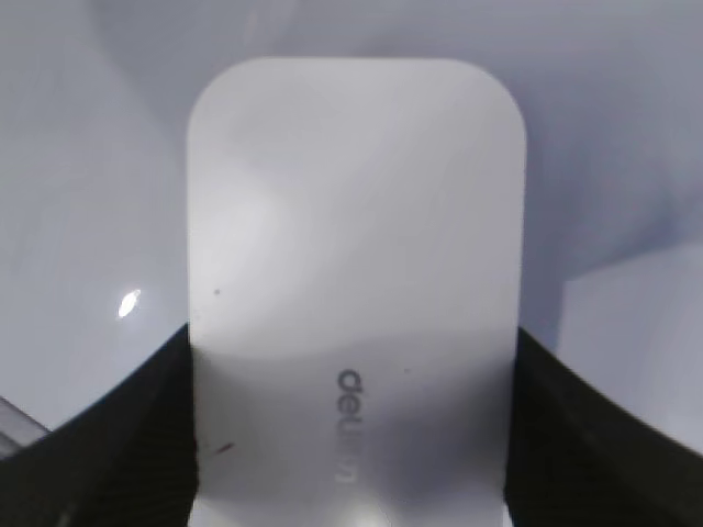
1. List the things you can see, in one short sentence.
I can see a white object with rounded corners, two black gripper fingers, and a pale, shiny surface behind them.
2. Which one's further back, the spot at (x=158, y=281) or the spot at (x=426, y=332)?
The spot at (x=158, y=281) is the more distant one.
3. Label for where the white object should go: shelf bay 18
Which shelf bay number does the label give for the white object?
The label says shelf bay 18.
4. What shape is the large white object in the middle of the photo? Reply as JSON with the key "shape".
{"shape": "rounded rectangle"}
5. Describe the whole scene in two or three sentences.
A smooth white object with rounded corners fills the middle of the view, with a black gripper finger on each side of it. It has faint grey lettering and a few small dark marks. The background is a blurry, pale grey-blue surface with some bright reflections.
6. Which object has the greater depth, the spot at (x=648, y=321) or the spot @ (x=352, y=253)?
The farther one is the spot at (x=648, y=321).
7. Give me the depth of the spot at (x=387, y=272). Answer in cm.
It's about 9.5 cm away.
